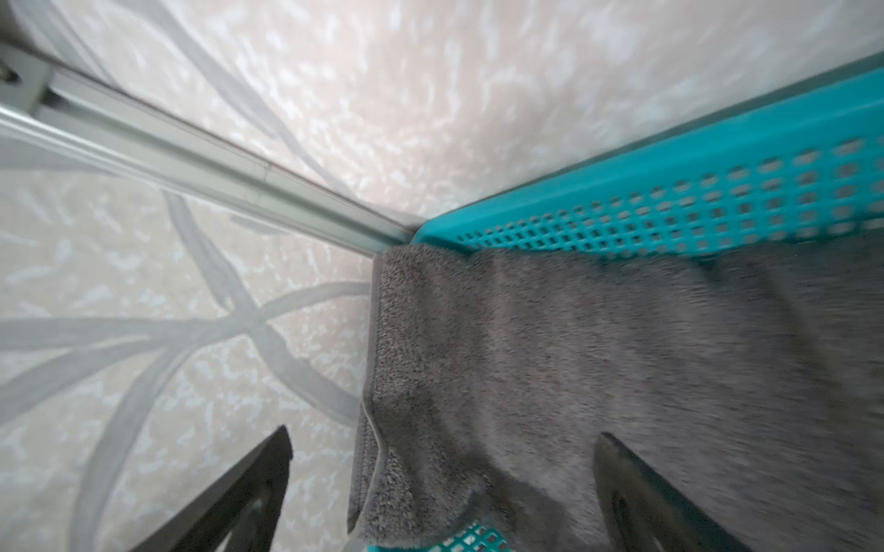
Query: If this photo were rotated 360 degrees, which side would the dark grey towel at [719, 359] be on, left or right?
Result: right
Query: Tapping the teal basket at [775, 173] on its right edge sends it which way, away from the centre or toward the centre of the image?
Result: toward the centre
Query: Suppose the picture is shown in a mirror. Does the dark grey towel at [719, 359] then appear on the left?
Result: yes
Query: Suppose another picture is butted against this photo's left edge. Is the teal basket at [775, 173] nearer that shared border than the opposite edge?
Result: no
